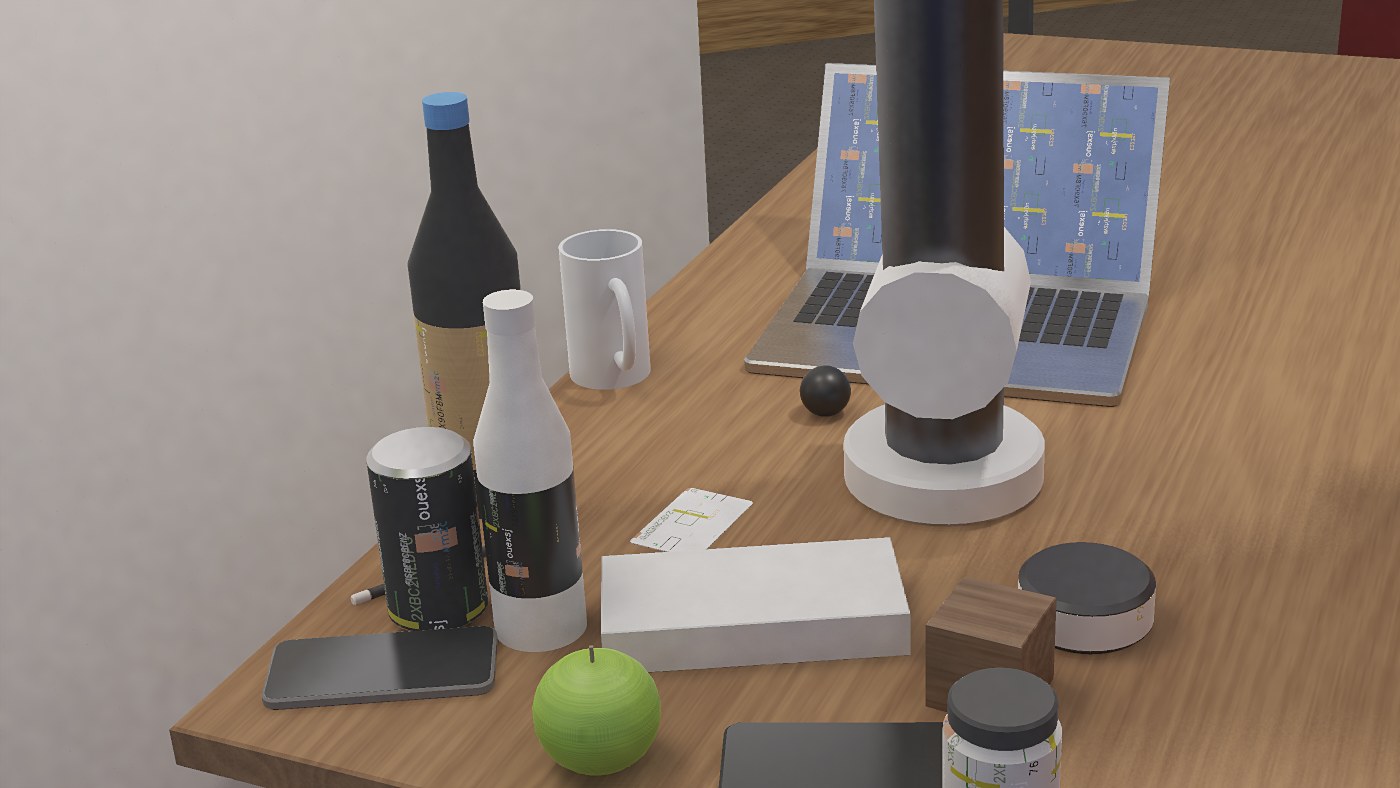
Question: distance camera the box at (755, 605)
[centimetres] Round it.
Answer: 120 centimetres

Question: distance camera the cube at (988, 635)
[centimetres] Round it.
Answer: 111 centimetres

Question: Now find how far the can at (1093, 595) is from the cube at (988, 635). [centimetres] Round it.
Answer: 11 centimetres

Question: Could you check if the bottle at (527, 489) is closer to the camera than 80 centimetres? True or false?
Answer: false

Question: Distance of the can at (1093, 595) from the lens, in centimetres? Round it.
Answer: 119 centimetres

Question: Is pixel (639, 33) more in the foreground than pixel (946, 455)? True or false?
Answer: false

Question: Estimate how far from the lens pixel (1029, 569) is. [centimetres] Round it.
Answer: 122 centimetres

